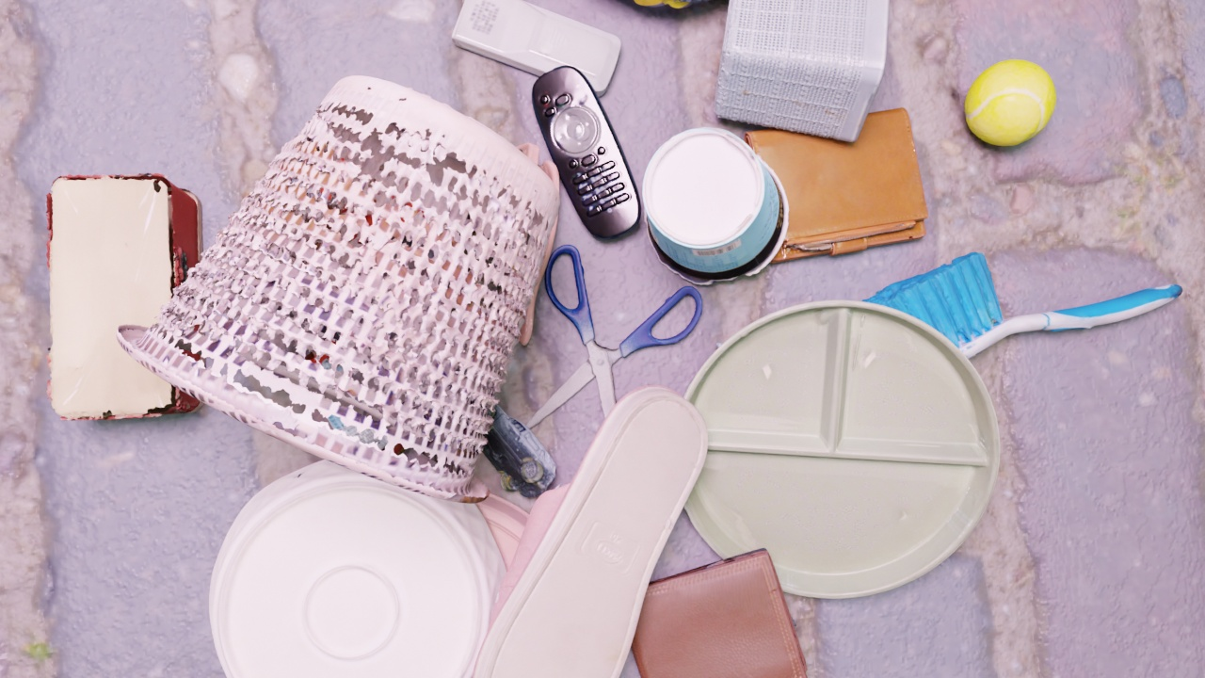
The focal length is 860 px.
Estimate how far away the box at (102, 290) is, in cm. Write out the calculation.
Endpoints: (123, 175), (123, 419)
True size: about 17.0 cm
Size in pixels = 419 - 175 = 244 px
Distance from the camera = focal length * true size / size in pixels = 860 * 17.0 / 244 = 59.9 cm
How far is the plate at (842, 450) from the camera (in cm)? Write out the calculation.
Endpoints: (702, 468), (999, 468)
True size: about 21.7 cm
Size in pixels = 999 - 702 = 297 px
Distance from the camera = focal length * true size / size in pixels = 860 * 21.7 / 297 = 62.8 cm
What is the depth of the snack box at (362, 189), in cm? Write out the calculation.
Endpoints: (311, 205), (446, 205)
True size: about 9.8 cm
Size in pixels = 446 - 311 = 135 px
Distance from the camera = focal length * true size / size in pixels = 860 * 9.8 / 135 = 62.4 cm
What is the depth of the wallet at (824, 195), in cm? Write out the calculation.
Endpoints: (748, 144), (908, 114)
True size: about 12.8 cm
Size in pixels = sqrt((908 - 748)^2 + (144 - 114)^2) = 163 px
Distance from the camera = focal length * true size / size in pixels = 860 * 12.8 / 163 = 67.5 cm
